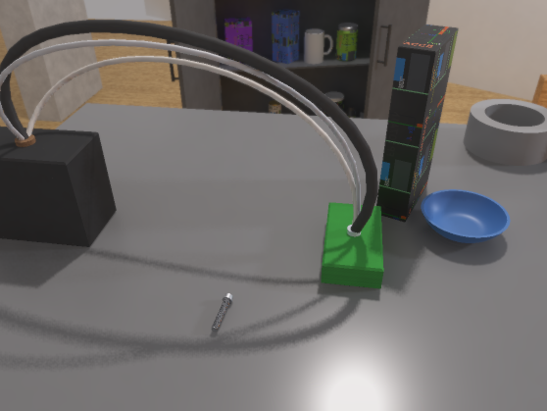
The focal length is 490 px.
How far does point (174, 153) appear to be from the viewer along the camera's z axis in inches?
27.67

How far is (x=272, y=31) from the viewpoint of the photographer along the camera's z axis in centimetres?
198.9

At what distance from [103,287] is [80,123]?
410 millimetres

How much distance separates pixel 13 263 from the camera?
0.506 meters

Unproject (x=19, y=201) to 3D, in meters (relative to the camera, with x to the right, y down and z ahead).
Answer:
(-0.264, -0.004, 0.503)

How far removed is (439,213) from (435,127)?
98mm

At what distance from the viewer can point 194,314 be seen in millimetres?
446

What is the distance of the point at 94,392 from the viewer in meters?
0.378

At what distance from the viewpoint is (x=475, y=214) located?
0.560 metres

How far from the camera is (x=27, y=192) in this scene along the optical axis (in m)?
0.495

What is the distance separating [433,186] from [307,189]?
159mm

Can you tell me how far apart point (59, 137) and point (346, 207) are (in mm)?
316

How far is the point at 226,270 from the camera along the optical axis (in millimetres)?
495

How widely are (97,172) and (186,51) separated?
201 millimetres

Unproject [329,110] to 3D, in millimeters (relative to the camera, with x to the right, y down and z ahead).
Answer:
(47, -79, 410)

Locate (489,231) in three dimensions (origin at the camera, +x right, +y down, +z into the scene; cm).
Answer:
(23.2, 2.9, 53.3)

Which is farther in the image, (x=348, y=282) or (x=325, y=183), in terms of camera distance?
(x=325, y=183)

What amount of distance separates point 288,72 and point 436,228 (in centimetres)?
23.4

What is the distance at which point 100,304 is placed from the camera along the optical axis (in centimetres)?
45.6
